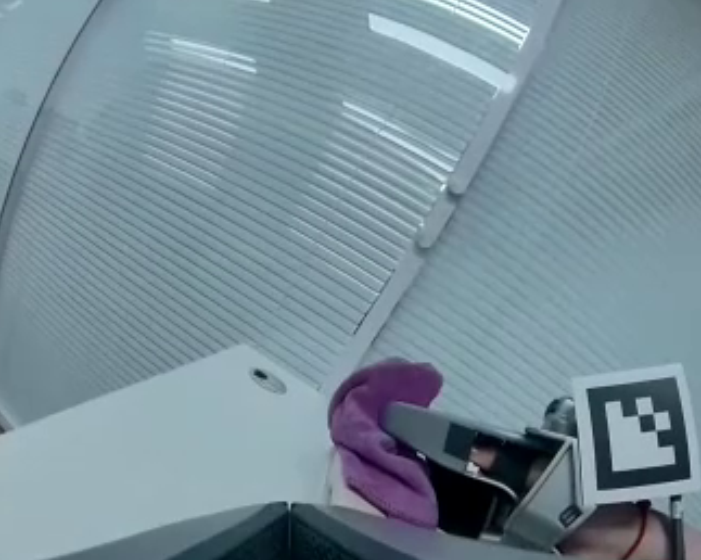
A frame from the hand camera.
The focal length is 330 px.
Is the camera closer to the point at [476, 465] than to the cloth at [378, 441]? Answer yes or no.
yes
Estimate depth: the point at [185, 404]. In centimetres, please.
30.3 cm
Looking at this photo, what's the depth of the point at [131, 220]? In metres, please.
0.642 m
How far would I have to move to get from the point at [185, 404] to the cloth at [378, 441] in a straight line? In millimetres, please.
216 mm
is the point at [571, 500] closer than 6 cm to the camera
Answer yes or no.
no
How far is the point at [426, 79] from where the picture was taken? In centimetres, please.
60.5 cm
